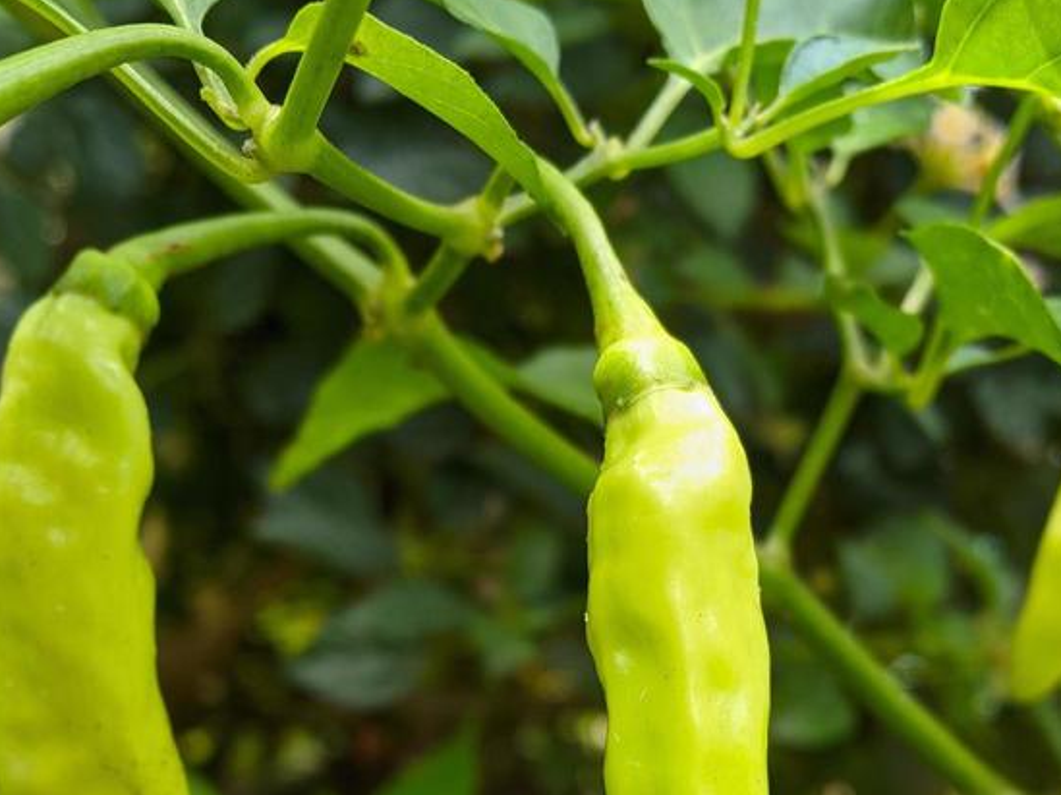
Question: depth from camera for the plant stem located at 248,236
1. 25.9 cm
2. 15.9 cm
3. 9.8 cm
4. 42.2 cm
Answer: 1. 25.9 cm

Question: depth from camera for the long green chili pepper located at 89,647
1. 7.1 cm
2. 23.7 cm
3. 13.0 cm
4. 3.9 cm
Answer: 2. 23.7 cm

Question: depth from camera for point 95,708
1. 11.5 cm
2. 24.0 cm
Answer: 2. 24.0 cm

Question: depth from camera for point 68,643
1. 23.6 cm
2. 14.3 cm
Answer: 1. 23.6 cm

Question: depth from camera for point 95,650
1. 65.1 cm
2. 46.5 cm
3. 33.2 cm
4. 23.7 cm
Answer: 4. 23.7 cm

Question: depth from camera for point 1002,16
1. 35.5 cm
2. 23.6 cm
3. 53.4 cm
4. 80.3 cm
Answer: 2. 23.6 cm

